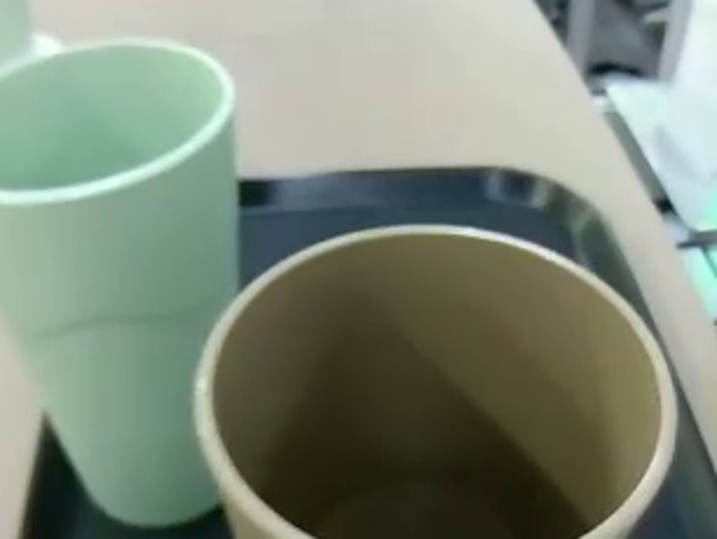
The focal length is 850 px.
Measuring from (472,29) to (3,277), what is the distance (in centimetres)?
49.2

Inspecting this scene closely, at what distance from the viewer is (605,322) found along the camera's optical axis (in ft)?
0.545

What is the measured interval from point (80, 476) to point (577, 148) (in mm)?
341

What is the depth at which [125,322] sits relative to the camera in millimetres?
223

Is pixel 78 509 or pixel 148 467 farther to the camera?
pixel 78 509

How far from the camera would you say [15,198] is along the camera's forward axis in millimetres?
192

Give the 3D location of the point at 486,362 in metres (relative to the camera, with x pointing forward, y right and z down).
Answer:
(0.196, 0.030, 0.021)

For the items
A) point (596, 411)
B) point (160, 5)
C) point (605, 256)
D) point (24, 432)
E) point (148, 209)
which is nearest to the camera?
point (596, 411)

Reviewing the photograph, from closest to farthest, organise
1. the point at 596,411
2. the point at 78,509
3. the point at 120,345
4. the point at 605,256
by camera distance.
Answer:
the point at 596,411 → the point at 120,345 → the point at 78,509 → the point at 605,256

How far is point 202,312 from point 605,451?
0.390 feet

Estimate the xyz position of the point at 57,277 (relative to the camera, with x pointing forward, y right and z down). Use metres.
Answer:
(0.208, -0.076, 0.001)

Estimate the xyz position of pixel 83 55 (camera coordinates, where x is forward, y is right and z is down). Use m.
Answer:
(0.253, -0.085, -0.069)

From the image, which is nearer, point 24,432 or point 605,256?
point 24,432

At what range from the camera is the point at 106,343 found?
0.226m

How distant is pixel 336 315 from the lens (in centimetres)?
18.6

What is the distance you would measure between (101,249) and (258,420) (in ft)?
0.200

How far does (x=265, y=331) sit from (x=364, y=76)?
1.382 ft

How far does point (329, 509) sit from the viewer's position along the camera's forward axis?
0.232 m

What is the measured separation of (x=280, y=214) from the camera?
0.441m

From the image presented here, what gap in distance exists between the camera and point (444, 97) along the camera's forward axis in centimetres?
54.6

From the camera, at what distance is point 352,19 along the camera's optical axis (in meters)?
0.643

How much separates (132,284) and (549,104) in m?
0.390

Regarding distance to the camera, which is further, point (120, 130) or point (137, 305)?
point (120, 130)
